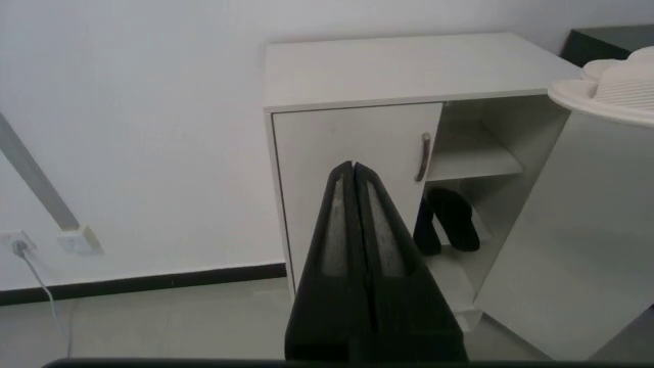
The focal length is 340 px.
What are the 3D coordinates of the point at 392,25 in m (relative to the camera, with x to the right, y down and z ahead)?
(0.130, -0.316, 0.650)

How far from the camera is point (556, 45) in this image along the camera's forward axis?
2.351 ft

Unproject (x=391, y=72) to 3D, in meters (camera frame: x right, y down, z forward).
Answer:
(0.099, -0.174, 0.504)

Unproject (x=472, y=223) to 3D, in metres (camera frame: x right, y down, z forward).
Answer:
(0.362, 0.088, 0.825)

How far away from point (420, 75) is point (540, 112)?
0.270 m

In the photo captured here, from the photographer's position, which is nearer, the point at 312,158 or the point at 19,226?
the point at 312,158

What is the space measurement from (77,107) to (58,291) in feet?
2.187

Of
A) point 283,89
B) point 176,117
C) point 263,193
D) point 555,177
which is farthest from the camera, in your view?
point 263,193

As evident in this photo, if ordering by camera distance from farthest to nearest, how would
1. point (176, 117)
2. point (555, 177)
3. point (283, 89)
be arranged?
point (176, 117) → point (555, 177) → point (283, 89)

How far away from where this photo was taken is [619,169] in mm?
511

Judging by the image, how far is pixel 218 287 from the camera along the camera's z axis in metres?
1.064

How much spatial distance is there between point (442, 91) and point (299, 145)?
207 mm

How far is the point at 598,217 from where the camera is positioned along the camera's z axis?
567 millimetres

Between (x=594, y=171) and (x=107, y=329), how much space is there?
4.081 ft

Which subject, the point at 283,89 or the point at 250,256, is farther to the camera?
the point at 250,256

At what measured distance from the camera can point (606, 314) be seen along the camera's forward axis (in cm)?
63.8

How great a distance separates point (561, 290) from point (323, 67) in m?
0.646

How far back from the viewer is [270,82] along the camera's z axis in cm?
47.2

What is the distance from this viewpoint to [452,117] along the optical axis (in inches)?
31.50

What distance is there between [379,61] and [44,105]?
665 millimetres

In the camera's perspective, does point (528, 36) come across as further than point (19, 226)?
No

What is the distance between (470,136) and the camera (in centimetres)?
75.2

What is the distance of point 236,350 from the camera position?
36.90 inches
